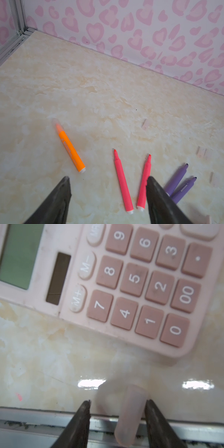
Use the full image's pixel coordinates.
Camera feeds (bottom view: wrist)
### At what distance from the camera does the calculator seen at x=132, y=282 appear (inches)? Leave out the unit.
3.1

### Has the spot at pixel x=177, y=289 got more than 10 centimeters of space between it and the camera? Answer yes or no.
no

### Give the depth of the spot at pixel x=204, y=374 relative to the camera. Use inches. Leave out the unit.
3.4

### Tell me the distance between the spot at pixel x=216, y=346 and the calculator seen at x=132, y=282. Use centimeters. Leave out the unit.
7.2

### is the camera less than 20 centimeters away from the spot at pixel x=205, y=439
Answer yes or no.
yes

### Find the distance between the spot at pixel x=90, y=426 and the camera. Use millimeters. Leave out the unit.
107

